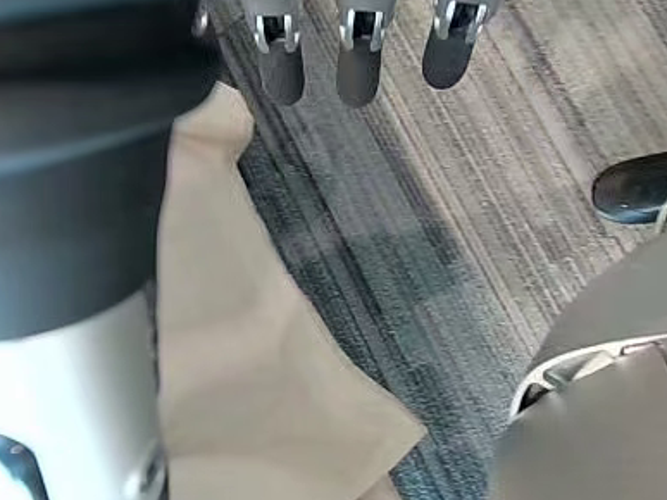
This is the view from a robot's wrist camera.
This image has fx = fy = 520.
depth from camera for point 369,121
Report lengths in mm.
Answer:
roughly 639 mm
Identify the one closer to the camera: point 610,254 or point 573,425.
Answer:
point 573,425
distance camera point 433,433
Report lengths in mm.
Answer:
roughly 642 mm
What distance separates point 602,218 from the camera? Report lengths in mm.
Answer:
roughly 559 mm
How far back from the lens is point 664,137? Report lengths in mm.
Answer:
roughly 530 mm
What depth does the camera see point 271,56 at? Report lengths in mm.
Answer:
roughly 165 mm
